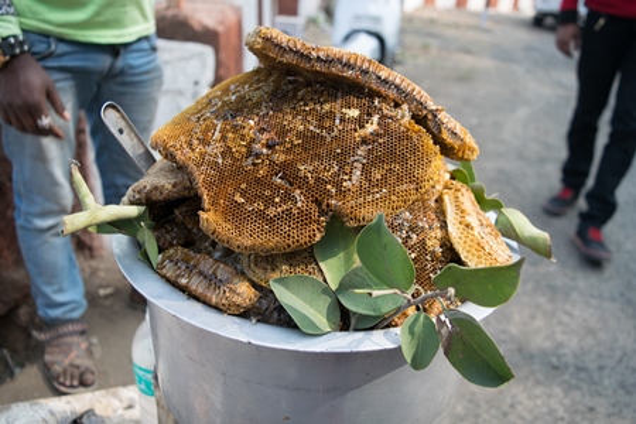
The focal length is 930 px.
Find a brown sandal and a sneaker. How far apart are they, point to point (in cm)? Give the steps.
Brown sandal: pixel (68, 356), depth ≈ 230.3 cm
Sneaker: pixel (561, 202), depth ≈ 353.3 cm
Gap across the image ≈ 159.4 cm
Depth gap = 353.3 - 230.3 = 123.0 cm
Straight-line distance = sqrt(gap across the image^2 + depth gap^2) = sqrt(159.4^2 + 123.0^2) = 201.3 cm
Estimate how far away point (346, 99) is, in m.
1.425
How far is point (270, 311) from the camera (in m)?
1.368
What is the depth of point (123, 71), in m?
2.216
